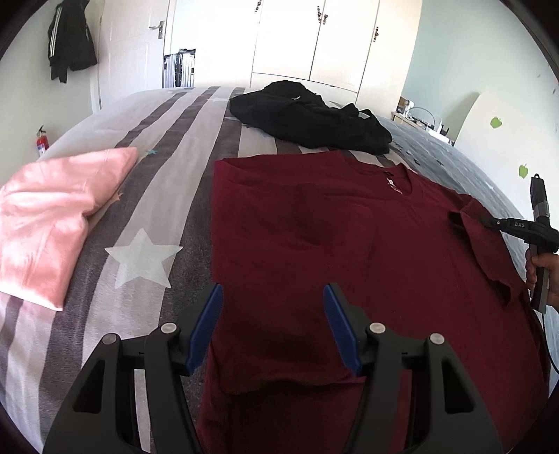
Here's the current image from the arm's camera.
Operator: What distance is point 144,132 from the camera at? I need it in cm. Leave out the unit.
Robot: 32.7
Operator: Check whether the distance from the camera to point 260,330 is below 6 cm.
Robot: no
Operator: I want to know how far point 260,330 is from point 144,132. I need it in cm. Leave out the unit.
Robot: 40.1
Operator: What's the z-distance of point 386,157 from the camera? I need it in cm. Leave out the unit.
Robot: 39.4
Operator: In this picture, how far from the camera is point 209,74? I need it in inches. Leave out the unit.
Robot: 43.4
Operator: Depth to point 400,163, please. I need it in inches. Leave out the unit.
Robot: 14.0
